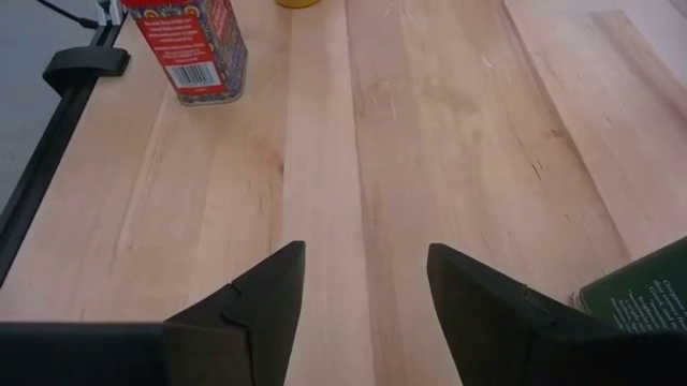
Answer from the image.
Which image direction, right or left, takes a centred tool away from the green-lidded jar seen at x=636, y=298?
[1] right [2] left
2
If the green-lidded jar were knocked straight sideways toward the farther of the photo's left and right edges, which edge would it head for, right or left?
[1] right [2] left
2
